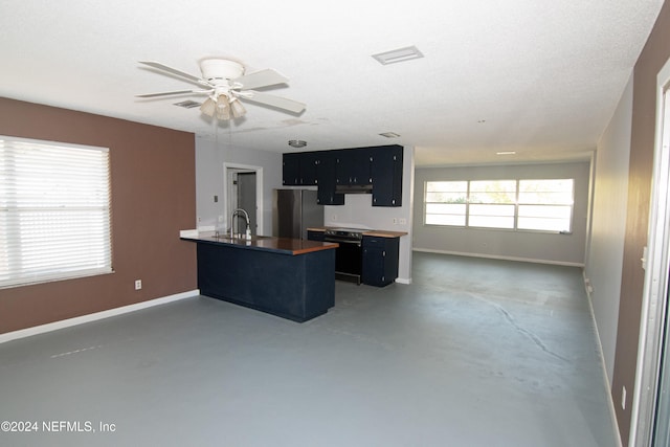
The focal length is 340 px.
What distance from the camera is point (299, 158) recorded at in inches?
277

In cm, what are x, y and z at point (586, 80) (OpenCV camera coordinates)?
(199, -113, 267)

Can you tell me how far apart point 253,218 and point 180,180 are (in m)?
1.91

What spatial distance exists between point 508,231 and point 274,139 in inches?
259

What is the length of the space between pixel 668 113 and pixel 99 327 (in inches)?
204

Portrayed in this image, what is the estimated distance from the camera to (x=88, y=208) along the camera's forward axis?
13.2ft

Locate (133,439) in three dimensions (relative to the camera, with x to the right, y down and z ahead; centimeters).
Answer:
(-126, 135, 211)

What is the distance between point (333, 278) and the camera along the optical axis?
464 centimetres

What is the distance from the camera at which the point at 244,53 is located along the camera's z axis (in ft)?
7.42

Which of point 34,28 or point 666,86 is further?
point 34,28

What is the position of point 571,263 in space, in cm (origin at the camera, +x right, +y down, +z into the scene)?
(567, 95, 811)

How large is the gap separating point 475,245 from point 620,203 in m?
6.80

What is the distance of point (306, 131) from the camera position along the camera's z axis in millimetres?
4844

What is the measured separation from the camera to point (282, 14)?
1789 millimetres

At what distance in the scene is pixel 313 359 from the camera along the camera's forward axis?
3.19 metres

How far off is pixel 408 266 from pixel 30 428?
5.19m

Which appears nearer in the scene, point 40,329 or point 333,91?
point 333,91

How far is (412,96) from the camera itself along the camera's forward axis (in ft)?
10.4

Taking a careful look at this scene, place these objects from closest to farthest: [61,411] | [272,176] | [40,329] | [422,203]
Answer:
[61,411], [40,329], [272,176], [422,203]

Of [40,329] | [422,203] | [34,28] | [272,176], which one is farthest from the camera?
[422,203]

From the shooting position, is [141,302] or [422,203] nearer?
[141,302]

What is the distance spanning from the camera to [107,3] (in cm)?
172

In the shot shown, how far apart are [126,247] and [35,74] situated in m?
2.27
